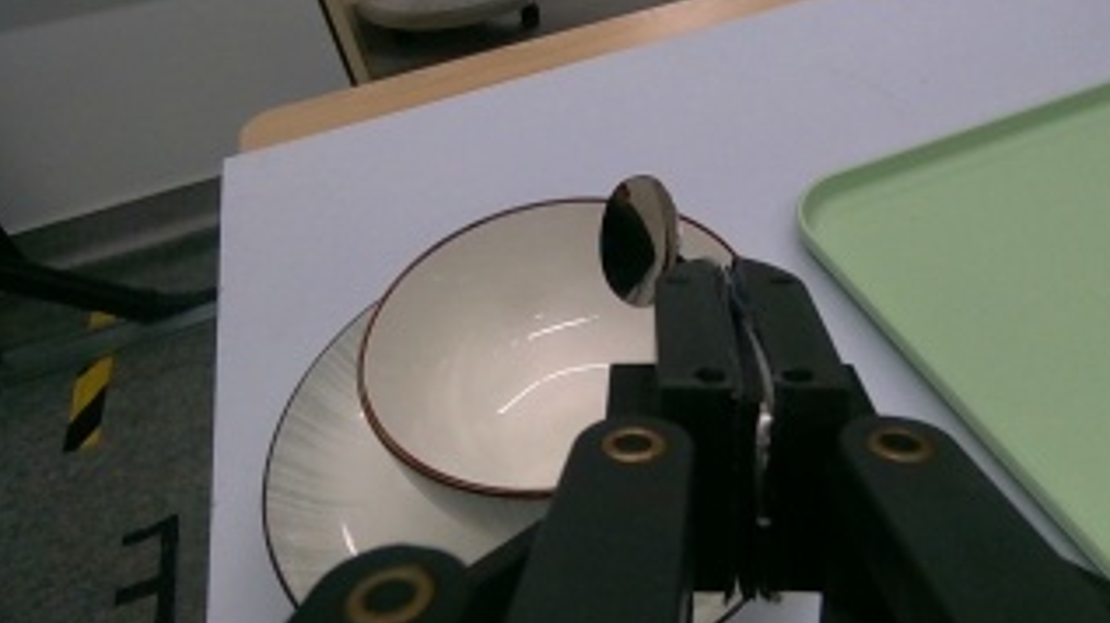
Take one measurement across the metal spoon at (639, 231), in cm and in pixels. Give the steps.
Physical size ≈ 3.3 cm
Edges: (639, 176), (639, 306)
Apparent size = 306 - 176 = 130 px
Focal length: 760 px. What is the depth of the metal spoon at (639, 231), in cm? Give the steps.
Distance from the camera = focal length · physical size / apparent size = 760 · 3.3 / 130 = 19.3 cm
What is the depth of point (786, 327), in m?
0.093
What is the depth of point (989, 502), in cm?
6.4
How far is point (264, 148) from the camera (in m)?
0.445
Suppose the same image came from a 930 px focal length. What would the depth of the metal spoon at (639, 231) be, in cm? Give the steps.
Distance from the camera = focal length · physical size / apparent size = 930 · 3.3 / 130 = 23.6 cm
